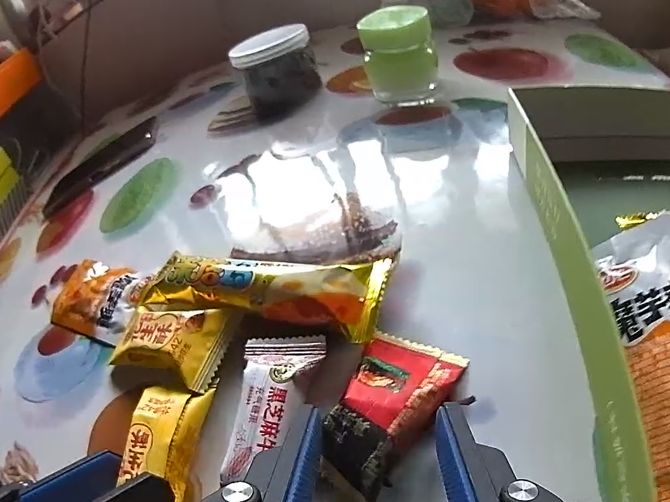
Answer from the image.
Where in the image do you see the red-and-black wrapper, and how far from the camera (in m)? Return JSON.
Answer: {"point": [390, 414], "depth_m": 0.124}
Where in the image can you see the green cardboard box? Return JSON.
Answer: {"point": [556, 207]}
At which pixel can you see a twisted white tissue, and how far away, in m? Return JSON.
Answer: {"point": null, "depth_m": null}
